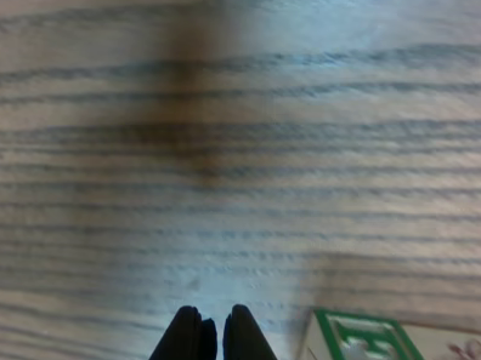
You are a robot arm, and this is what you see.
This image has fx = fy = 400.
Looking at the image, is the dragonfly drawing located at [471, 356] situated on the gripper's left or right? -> Hmm, right.
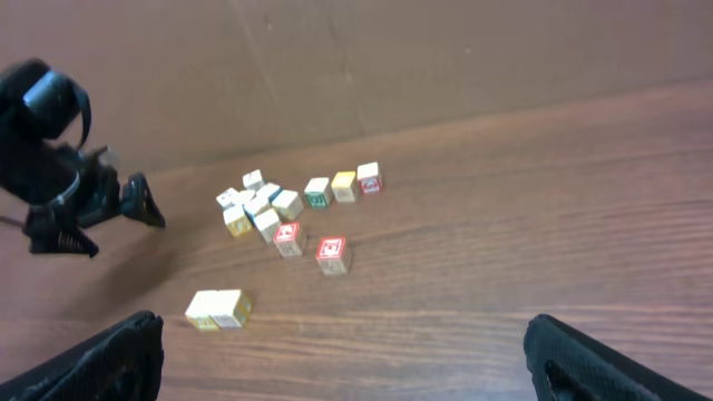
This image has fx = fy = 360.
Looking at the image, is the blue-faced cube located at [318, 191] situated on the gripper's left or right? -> Hmm, left.
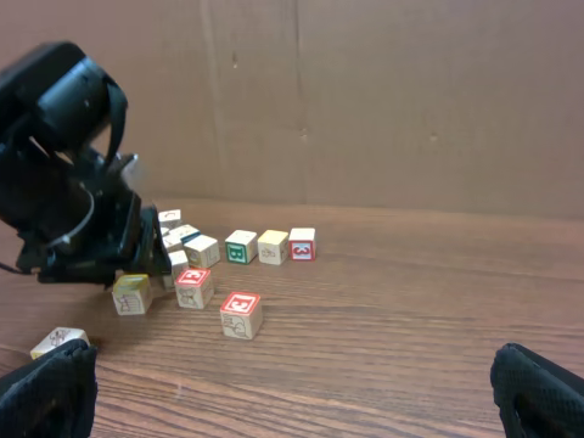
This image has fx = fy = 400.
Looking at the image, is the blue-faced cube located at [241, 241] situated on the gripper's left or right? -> Hmm, left.
